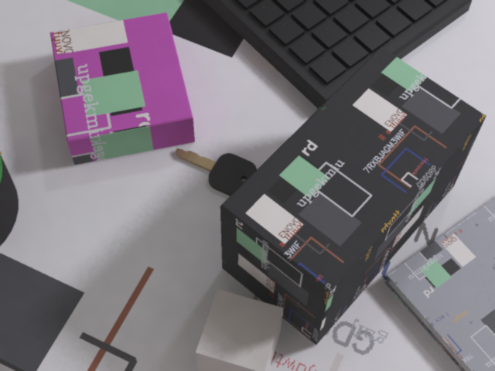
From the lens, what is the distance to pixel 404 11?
542 mm

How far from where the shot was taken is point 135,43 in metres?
0.513

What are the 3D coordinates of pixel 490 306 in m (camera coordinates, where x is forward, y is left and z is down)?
(0.451, -0.129, 0.064)

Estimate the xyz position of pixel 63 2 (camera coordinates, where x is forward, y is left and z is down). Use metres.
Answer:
(0.564, 0.122, -0.121)

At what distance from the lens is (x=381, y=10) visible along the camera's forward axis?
0.542 meters

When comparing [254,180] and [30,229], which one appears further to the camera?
[30,229]

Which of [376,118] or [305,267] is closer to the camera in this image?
[305,267]

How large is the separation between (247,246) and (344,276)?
5.4 cm

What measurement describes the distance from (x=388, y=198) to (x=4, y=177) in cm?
20.5

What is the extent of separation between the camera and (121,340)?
450 mm

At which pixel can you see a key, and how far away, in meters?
(221,169), 0.499 meters

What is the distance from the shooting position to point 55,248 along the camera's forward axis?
0.476 meters

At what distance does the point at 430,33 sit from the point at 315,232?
0.207 meters

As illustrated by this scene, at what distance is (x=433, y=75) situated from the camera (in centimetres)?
53.9

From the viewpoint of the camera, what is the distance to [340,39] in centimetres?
53.1

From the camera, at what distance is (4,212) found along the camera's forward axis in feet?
1.522

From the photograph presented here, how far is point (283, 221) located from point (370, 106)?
8.1 centimetres

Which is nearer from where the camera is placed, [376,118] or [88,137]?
[376,118]
